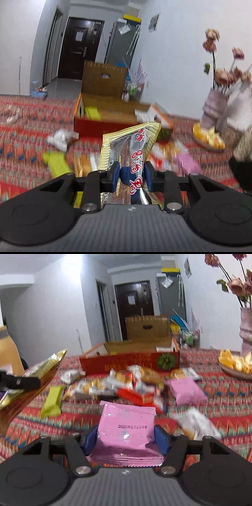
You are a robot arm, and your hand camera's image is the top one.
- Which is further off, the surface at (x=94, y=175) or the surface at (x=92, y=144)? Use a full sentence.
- Checking the surface at (x=94, y=175) against the surface at (x=92, y=144), the farther from the camera turns out to be the surface at (x=92, y=144).
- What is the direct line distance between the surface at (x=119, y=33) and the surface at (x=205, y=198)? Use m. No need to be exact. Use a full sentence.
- The distance of the surface at (x=119, y=33) from the surface at (x=205, y=198) is about 3.08m.
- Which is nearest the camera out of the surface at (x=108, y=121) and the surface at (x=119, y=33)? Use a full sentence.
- Comparing how far the surface at (x=108, y=121) and the surface at (x=119, y=33) are from the camera, the nearer is the surface at (x=108, y=121).
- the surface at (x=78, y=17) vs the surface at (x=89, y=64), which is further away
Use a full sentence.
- Of the two, the surface at (x=78, y=17) and the surface at (x=89, y=64), the farther is the surface at (x=78, y=17).
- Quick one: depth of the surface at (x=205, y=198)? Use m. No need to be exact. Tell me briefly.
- Measured from the camera, the surface at (x=205, y=198) is 0.06m away.
